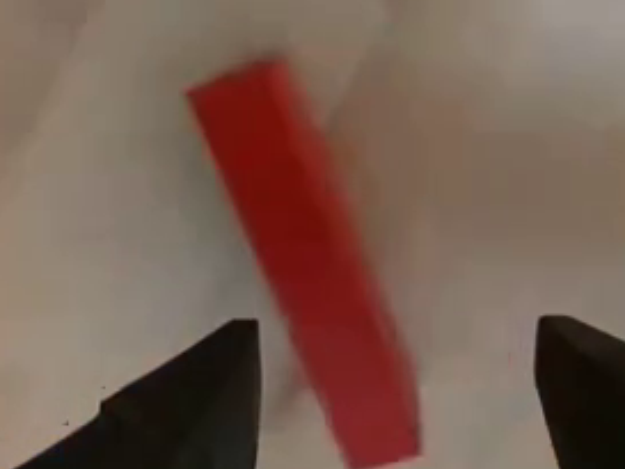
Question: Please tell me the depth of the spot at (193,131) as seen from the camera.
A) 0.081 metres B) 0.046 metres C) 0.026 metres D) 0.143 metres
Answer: D

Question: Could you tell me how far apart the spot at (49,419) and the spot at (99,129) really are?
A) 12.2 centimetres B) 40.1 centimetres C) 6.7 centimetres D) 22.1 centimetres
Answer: C

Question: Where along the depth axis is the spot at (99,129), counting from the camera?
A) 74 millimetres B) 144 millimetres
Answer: B

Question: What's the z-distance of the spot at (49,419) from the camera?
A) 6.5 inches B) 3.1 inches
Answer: A

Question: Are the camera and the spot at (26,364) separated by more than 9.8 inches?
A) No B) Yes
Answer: A

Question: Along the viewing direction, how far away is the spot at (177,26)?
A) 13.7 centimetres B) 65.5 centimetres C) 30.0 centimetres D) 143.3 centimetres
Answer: A

